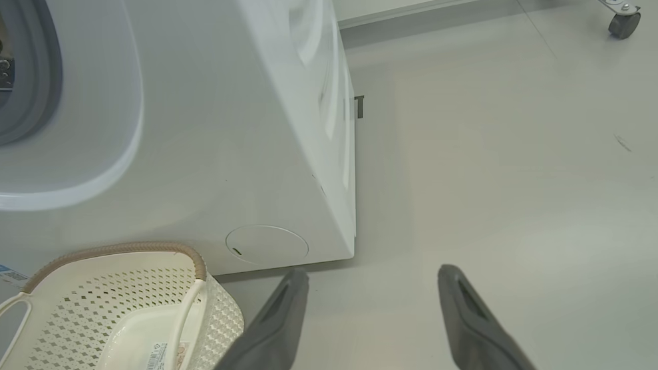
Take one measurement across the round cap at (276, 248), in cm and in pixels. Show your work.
Physical span ~ 10.9 cm
Opposite edges: (226, 238), (306, 254)
Span in the image = sqrt((306 - 226)**2 + (254 - 238)**2) = 82 px
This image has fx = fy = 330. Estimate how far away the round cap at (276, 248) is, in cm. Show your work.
Distance from the camera = focal length * physical span / span in the image = 330 * 10.9 / 82 = 43.9 cm
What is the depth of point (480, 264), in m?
0.472
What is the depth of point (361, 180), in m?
0.600
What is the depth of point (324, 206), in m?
0.381
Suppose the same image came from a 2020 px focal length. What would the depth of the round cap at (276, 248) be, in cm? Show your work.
Distance from the camera = focal length * physical span / span in the image = 2020 * 10.9 / 82 = 268.5 cm
